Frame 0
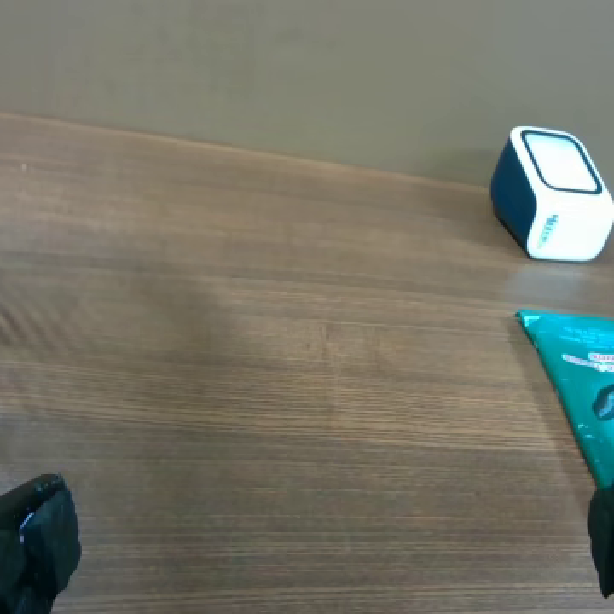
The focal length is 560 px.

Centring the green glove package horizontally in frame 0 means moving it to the left.
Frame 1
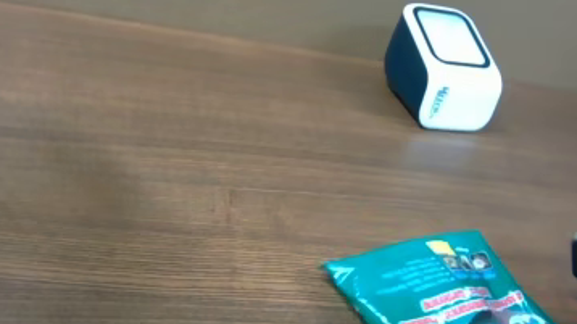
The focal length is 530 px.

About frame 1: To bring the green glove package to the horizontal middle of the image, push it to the left.
